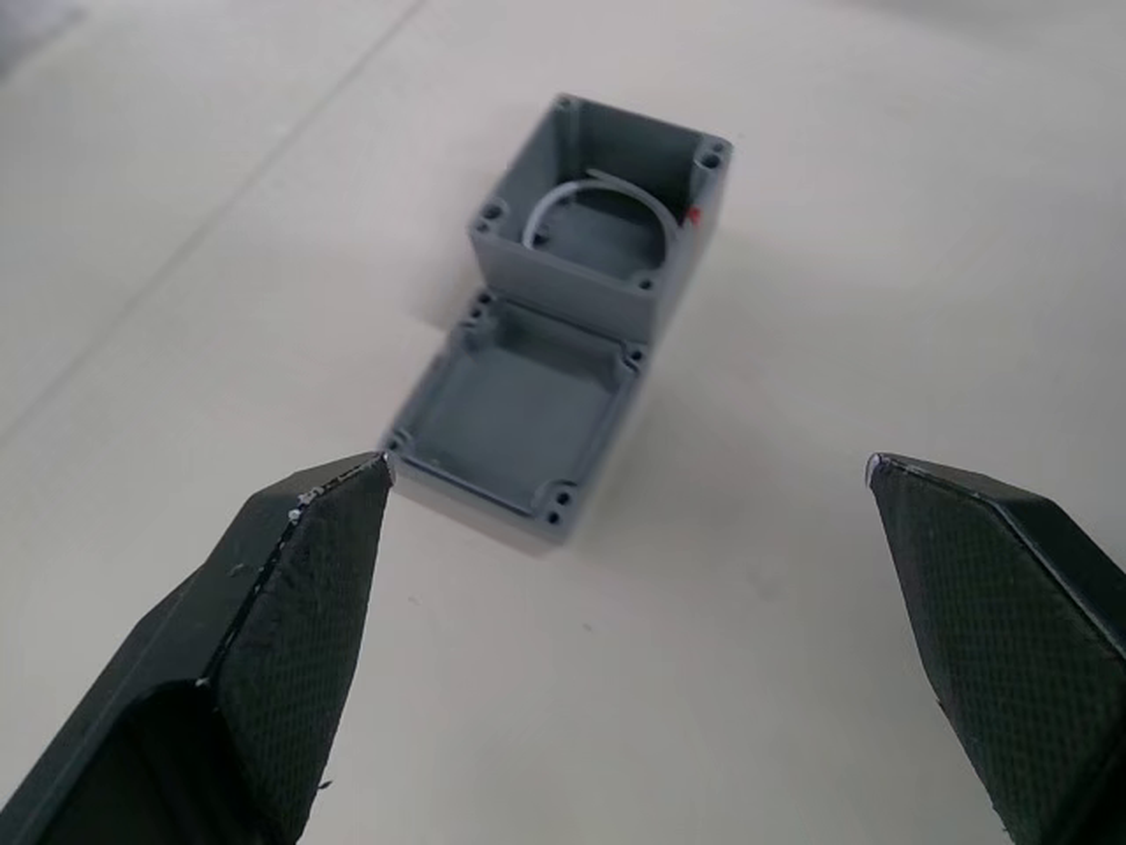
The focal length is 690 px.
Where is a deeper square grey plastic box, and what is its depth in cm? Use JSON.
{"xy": [611, 286], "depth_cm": 22.4}
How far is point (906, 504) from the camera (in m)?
0.092
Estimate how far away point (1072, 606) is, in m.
0.061
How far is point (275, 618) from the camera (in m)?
0.064
